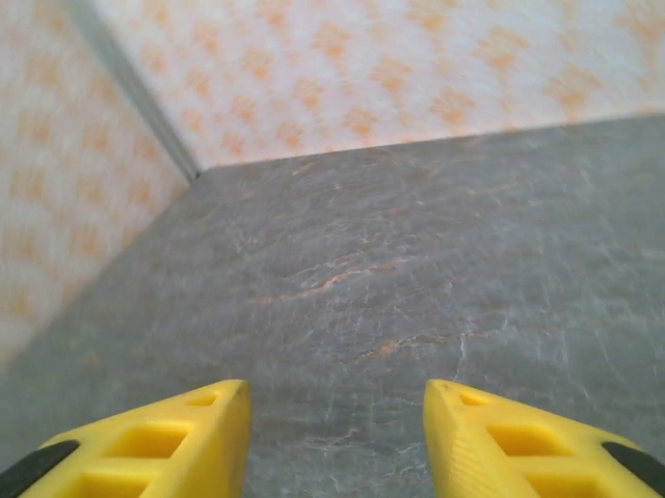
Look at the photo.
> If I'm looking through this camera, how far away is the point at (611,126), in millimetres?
Approximately 450 mm
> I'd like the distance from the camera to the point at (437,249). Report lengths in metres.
Approximately 0.406 m
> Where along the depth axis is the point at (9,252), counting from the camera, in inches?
Approximately 24.6 in
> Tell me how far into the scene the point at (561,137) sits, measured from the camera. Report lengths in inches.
Approximately 18.5 in
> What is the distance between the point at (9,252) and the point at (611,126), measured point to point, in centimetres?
Approximately 84.7 cm
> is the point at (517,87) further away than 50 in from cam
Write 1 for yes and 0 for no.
0
